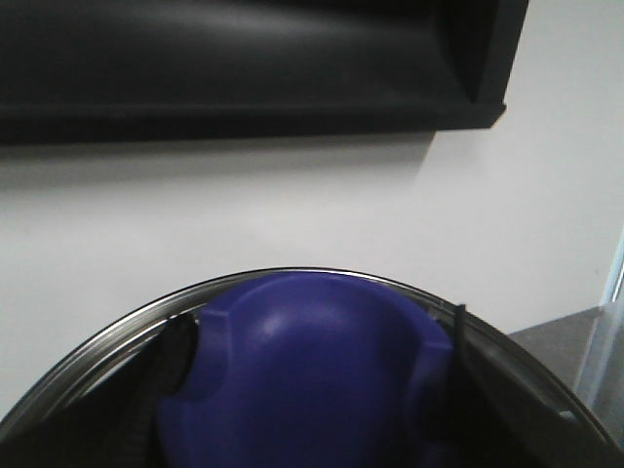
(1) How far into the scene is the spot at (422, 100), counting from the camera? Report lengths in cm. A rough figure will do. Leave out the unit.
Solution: 39
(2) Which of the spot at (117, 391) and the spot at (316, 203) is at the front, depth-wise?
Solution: spot at (117, 391)
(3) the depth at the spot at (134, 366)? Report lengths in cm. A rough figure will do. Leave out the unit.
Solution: 9
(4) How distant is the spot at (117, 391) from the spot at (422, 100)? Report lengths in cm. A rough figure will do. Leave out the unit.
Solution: 36
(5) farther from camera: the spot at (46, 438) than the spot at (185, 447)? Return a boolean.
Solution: False
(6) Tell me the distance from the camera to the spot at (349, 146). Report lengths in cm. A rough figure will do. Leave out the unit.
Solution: 44
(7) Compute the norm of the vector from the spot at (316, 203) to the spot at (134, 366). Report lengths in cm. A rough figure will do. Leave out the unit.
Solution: 36
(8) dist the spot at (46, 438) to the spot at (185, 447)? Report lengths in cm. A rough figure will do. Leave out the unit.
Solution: 3
